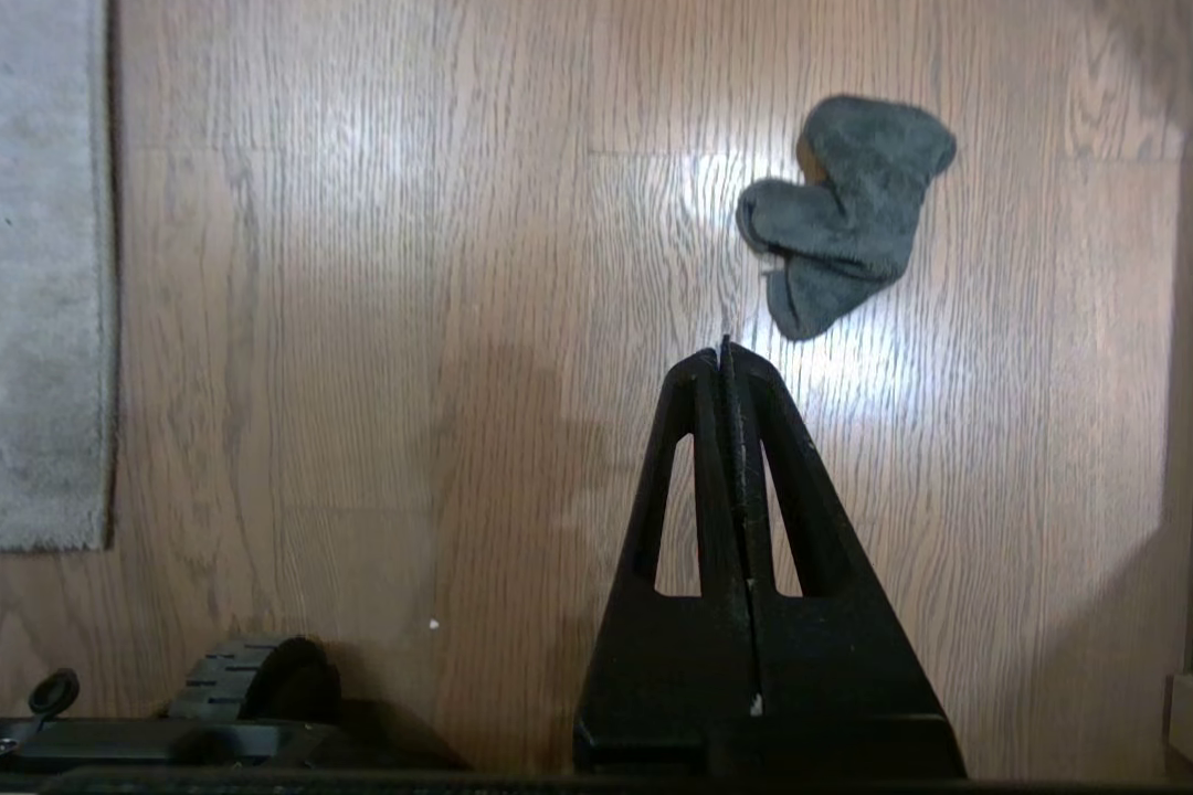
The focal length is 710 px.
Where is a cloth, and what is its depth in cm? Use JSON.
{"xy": [843, 210], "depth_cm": 53.1}
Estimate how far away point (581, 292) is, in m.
0.583
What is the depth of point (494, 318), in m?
0.586
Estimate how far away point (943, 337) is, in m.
0.578
